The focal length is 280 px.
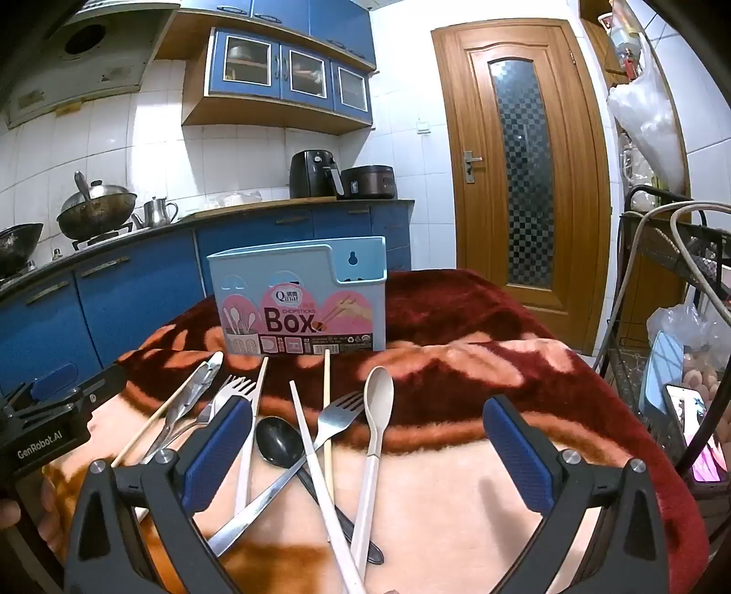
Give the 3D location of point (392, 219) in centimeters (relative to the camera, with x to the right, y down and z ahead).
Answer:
(13.9, -52.9, 144.3)

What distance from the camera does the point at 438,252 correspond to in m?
1.569

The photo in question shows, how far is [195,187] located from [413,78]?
1.359 meters

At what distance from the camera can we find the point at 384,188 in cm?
142.6

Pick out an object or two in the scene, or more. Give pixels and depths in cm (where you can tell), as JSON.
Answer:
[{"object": "wire rack", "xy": [676, 283]}, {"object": "beige spoon", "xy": [379, 398], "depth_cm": 18.6}, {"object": "wooden door", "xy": [521, 174], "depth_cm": 112.1}, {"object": "phone", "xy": [688, 415]}, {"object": "light blue chopstick box", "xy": [299, 302], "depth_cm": 26.3}, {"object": "black spoon", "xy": [279, 441], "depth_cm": 15.7}]

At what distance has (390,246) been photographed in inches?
58.00

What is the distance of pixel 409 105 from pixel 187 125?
122.4 centimetres

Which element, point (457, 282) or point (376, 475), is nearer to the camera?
point (376, 475)

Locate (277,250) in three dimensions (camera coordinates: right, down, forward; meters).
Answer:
(-0.082, -0.062, 0.245)

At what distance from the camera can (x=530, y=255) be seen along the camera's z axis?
125.0cm

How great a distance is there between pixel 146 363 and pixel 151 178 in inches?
42.37

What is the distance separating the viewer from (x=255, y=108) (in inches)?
37.30

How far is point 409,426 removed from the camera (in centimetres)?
17.1

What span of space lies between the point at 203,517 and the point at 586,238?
5.165 feet

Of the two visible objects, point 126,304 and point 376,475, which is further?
point 126,304

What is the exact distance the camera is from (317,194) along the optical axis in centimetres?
123.3

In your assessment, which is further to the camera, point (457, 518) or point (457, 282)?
point (457, 282)

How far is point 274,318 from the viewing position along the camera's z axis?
0.271 metres
